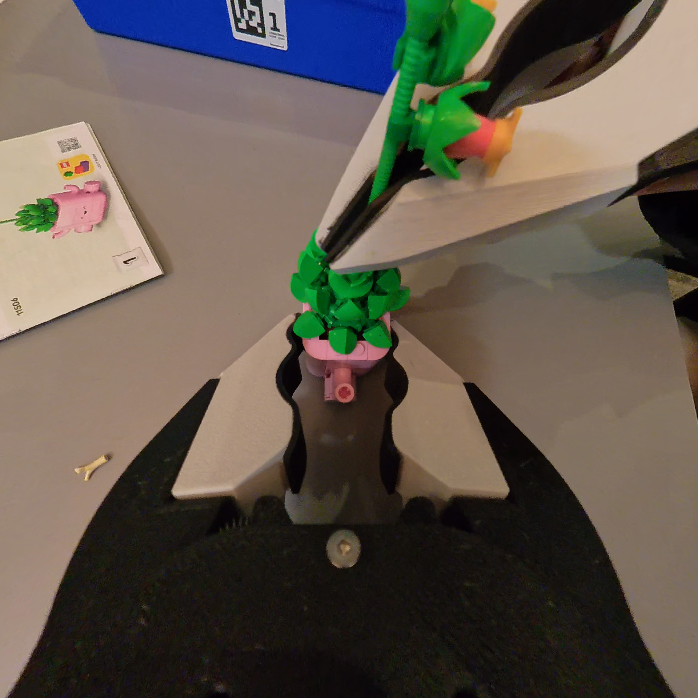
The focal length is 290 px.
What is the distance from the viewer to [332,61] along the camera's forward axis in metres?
0.226

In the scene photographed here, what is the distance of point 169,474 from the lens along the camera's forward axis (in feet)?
0.215

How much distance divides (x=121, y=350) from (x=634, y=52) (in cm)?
20.3

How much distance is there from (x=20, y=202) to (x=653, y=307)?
1.345ft

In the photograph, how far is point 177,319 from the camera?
16.1cm

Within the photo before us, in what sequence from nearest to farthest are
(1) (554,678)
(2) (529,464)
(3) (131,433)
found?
1. (1) (554,678)
2. (2) (529,464)
3. (3) (131,433)

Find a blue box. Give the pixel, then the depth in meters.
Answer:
(181, 22), 0.214 meters

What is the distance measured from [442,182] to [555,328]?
0.173m

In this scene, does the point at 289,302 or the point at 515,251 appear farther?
the point at 515,251

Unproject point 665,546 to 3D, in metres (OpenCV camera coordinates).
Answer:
(0.166, 0.103, 0.153)

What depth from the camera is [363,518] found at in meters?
0.140

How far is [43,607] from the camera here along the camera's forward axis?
116mm

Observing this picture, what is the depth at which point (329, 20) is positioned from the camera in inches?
7.98

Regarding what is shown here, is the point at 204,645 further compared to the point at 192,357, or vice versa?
the point at 192,357

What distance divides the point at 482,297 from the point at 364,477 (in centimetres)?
13.4

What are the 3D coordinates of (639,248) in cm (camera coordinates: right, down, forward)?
(22.1, -7.7, 22.3)

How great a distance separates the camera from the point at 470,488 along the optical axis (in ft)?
0.209

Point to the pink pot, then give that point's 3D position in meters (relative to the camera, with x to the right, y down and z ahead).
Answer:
(325,350), at (-0.009, 0.001, 0.116)

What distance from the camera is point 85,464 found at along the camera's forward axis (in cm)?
13.4
